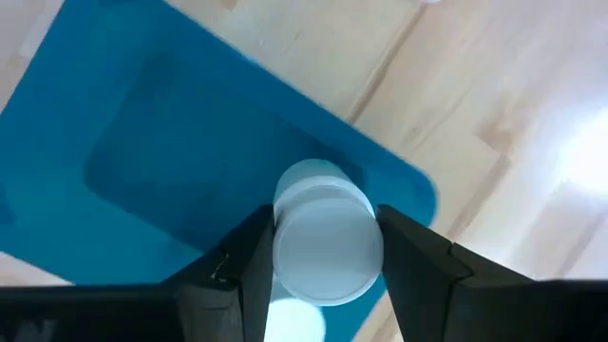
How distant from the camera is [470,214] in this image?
23.1cm

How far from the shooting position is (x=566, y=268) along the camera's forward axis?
247mm

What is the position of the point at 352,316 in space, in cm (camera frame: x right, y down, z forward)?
(2.6, 7.7, 16.0)

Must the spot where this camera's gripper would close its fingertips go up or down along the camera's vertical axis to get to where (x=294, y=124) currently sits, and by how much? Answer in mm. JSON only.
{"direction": "up", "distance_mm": 46}

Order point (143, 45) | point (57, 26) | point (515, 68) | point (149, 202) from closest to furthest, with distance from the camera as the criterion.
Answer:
point (57, 26) < point (143, 45) < point (149, 202) < point (515, 68)

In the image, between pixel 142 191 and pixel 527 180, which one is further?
pixel 527 180

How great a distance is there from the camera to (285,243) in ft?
0.309

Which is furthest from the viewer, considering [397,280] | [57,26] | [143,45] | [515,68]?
[515,68]

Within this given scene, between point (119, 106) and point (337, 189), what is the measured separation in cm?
15.4

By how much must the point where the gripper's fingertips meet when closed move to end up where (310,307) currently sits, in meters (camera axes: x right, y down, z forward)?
(-0.007, 0.046, 0.034)

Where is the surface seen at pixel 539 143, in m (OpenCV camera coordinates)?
(0.179, -0.018, 0.231)

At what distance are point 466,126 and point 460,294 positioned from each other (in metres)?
0.193

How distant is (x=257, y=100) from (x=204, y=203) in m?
0.075

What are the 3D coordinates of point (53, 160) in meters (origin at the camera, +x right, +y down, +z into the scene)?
(-0.139, -0.005, 0.172)

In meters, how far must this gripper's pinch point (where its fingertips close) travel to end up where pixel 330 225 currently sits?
0.015

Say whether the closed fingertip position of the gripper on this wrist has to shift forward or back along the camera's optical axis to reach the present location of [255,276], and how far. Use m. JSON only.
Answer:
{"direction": "back", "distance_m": 0.036}

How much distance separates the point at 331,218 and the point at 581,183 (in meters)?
0.255

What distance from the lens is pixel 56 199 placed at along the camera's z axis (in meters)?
0.172

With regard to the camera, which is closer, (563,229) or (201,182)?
(201,182)

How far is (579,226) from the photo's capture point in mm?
244

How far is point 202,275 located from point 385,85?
185 millimetres

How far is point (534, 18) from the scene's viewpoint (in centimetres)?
21.9

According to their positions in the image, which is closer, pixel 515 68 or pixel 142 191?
pixel 142 191

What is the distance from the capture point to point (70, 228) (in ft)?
0.560

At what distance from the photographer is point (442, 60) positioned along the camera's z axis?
0.214 meters

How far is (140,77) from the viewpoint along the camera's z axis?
185 millimetres

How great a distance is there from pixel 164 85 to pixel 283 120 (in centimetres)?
7.5
